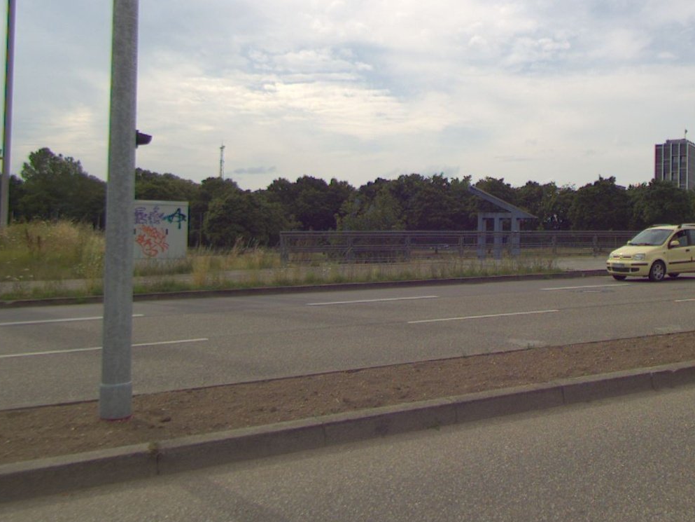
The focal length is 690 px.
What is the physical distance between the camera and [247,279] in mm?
17246

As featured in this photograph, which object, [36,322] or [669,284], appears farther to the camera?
[669,284]

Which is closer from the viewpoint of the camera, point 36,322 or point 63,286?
point 36,322

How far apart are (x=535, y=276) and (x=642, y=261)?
3.06 metres

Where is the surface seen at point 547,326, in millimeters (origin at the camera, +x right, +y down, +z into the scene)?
(2742, 871, 9226)

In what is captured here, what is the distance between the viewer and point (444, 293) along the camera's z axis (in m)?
14.5

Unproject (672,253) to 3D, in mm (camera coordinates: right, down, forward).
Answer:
(9196, -179, 18605)

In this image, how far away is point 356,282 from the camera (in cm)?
1797

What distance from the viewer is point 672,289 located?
14.0 m

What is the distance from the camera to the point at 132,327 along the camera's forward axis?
10527mm

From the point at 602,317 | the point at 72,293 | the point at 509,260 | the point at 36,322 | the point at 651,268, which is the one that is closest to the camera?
the point at 602,317

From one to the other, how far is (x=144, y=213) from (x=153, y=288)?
239 inches

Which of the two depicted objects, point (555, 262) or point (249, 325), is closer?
point (249, 325)

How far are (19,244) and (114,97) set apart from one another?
1887cm

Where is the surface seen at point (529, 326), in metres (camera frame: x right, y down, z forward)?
(2.52, 0.87, 9.38)

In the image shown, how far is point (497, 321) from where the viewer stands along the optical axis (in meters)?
9.82

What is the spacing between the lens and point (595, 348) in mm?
6594

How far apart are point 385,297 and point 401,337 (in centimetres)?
505

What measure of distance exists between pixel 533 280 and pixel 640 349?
1117cm

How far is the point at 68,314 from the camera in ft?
41.3

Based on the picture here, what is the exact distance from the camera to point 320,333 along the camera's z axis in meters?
9.21

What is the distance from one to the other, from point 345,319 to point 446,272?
29.6ft

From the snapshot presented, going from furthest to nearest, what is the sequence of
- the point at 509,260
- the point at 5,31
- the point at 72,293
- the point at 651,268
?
the point at 5,31, the point at 509,260, the point at 651,268, the point at 72,293
